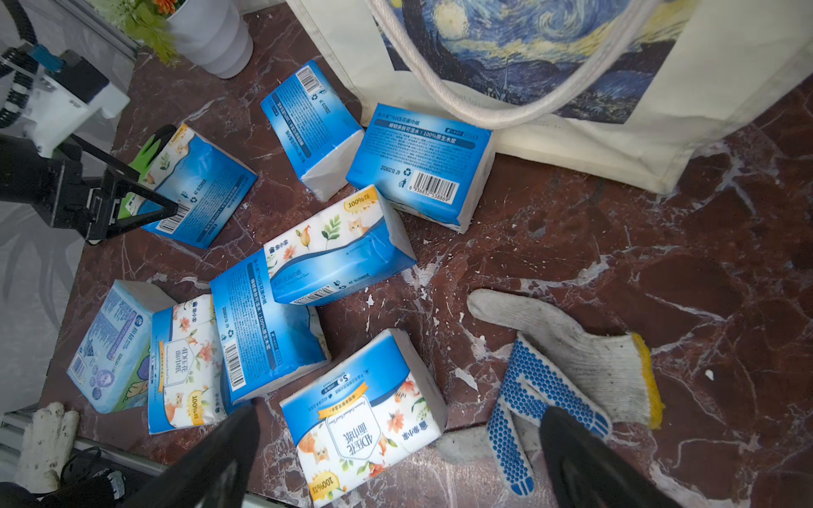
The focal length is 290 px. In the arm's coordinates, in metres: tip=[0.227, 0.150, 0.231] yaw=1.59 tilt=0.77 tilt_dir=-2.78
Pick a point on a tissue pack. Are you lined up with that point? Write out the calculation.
Tissue pack: pixel (371, 411)
Going straight down, the gripper lands at: (464, 361)
Offset right in the picture ≈ -0.073 m
Offset up in the picture ≈ -0.035 m
Picture right, in the arm's axes = (cos(yaw), sin(yaw)) = (cos(1.59), sin(1.59)) = (-0.019, 1.000)
Picture up, in the arm's axes = (-sin(yaw), cos(yaw)) = (-1.000, -0.019)
Move = offset right × picture right + offset up × picture up = -0.073 × (-0.019, 1.000) + (-0.035) × (-1.000, -0.019) = (0.036, -0.072) m
Target = tip + move = (0.227, 0.150) + (0.036, -0.072) = (0.263, 0.078) m
Length of the move = √(0.036² + (-0.072)²) = 0.080 m
Lined up (within 0.02 m)? 0.080 ≥ 0.02, so no
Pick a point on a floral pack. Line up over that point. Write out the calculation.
Floral pack: pixel (187, 394)
Going straight down, the gripper lands at: (464, 361)
Offset right in the picture ≈ -0.286 m
Offset up in the picture ≈ -0.035 m
Picture right, in the arm's axes = (cos(yaw), sin(yaw)) = (cos(1.59), sin(1.59)) = (-0.019, 1.000)
Picture up, in the arm's axes = (-sin(yaw), cos(yaw)) = (-1.000, -0.019)
Move = offset right × picture right + offset up × picture up = -0.286 × (-0.019, 1.000) + (-0.035) × (-1.000, -0.019) = (0.040, -0.285) m
Target = tip + move = (0.227, 0.150) + (0.040, -0.285) = (0.267, -0.135) m
Length of the move = √(0.040² + (-0.285)²) = 0.288 m
Lined up already (within 0.02 m)? 0.288 ≥ 0.02, so no
